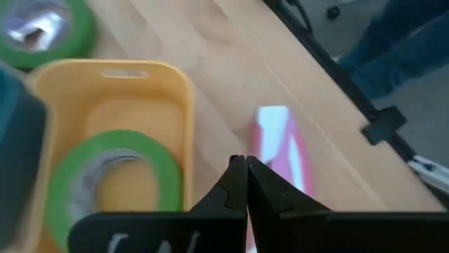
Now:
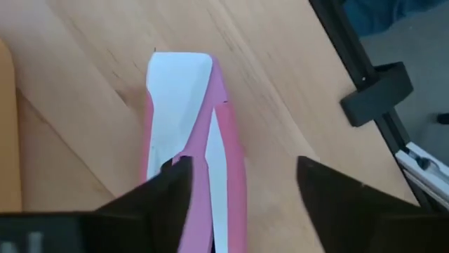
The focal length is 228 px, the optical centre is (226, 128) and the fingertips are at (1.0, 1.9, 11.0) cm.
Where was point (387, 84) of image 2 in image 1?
[388, 118]
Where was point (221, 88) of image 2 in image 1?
[293, 123]
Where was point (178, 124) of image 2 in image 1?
[274, 141]
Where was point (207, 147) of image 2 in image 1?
[289, 153]
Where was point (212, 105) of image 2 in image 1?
[290, 131]
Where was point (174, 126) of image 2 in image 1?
[272, 142]
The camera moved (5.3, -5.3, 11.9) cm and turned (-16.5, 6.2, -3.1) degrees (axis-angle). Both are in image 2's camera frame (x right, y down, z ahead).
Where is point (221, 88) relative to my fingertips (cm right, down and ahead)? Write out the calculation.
Same point in image 1: (293, 123)
Lens distortion: small
With the camera's turn undone = (293, 123) rotated by (16.5, -6.2, 3.1) degrees = (271, 59)
Shift in x = 271 − 221 = 50 px
Pixels from centre = 271 − 226 = 45 px
Depth = (focal length × move right − pixels from centre × move ahead) ÷ shift = (228 × 5.3 − 45 × 11.9) ÷ 50 = (1208.4 − 535.5) ÷ 50 = 672.9 ÷ 50 = 13.5 cm
Right of the camera = (x − centre x) × depth ÷ focal length = (221 − 226) × 13.5 ÷ 228 = -0.3 cm
Down from the camera = (y − centre y) × depth ÷ focal length = (88 − 128) × 13.5 ÷ 228 = -2.4 cm
From the fingertips = (right, down, depth) − fingertips = (-0.3, -2.4, 13.5) − (1.0, 1.9, 11.0) = (-1.3, -4.3, 2.5) cm
If I closed now, would that point be between the fingertips? no
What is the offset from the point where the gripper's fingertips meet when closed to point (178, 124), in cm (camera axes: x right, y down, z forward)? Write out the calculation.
Same point in image 1: (274, 141)
Lens distortion: small
With the camera's turn undone = (274, 141) rotated by (16.5, -6.2, 3.1) degrees = (250, 77)
Shift in x = 250 − 178 = 72 px
Pixels from centre = 250 − 226 = 24 px
Depth = (focal length × move right − pixels from centre × move ahead) ÷ shift = (228 × 5.3 − 24 × 11.9) ÷ 72 = (1208.4 − 285.6) ÷ 72 = 922.8 ÷ 72 = 12.8 cm
Right of the camera = (x − centre x) × depth ÷ focal length = (178 − 226) × 12.8 ÷ 228 = -2.7 cm
Down from the camera = (y − centre y) × depth ÷ focal length = (124 − 128) × 12.8 ÷ 228 = -0.2 cm
From the fingertips = (right, down, depth) − fingertips = (-2.7, -0.2, 12.8) − (1.0, 1.9, 11.0) = (-3.7, -2.1, 1.8) cm
If I closed now, would that point be between the fingertips? no
